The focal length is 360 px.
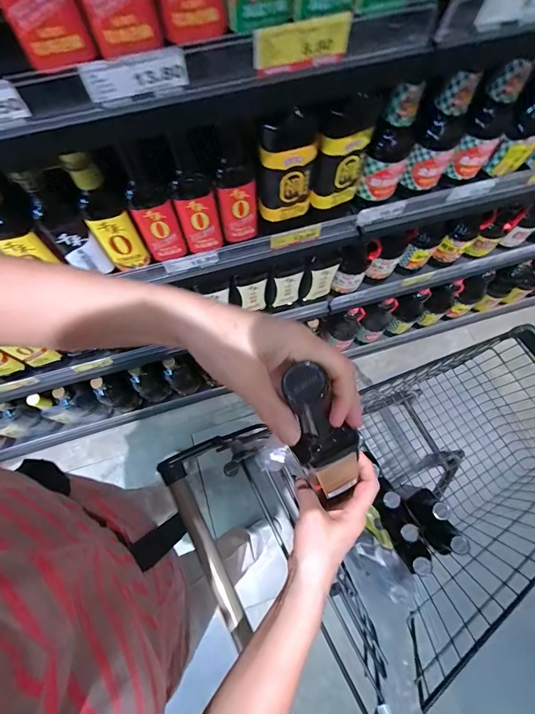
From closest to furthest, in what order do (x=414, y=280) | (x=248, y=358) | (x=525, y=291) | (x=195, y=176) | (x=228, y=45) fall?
(x=248, y=358) → (x=228, y=45) → (x=195, y=176) → (x=414, y=280) → (x=525, y=291)

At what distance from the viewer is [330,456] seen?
1.019 feet

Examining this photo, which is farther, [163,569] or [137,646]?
[163,569]

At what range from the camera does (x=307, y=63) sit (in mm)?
356

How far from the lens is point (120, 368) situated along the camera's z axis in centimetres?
89.9

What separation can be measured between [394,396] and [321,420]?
2.289 ft

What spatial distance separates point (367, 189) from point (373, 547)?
2.031 feet

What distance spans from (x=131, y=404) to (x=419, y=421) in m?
0.836

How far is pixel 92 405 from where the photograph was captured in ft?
3.464

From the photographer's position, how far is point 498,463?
2.807 feet

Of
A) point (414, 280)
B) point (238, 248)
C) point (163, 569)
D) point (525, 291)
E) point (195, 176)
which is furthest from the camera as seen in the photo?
point (525, 291)

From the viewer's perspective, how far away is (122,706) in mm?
215

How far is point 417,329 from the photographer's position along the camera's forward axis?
3.989ft

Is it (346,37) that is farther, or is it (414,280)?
(414,280)

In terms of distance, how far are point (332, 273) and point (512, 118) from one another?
1.301 feet

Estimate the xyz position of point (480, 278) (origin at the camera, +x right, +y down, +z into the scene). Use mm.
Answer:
(654, -242, 1096)

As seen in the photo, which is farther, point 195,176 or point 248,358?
point 195,176

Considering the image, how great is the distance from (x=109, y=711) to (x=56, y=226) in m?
0.523

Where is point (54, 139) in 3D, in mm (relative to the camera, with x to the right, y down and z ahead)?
(-205, -210, 343)

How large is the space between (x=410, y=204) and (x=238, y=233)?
1.020ft

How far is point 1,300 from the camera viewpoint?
0.893ft

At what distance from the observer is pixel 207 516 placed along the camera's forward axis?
1167 millimetres

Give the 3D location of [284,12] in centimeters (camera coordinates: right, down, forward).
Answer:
(1.5, -31.6, 32.8)
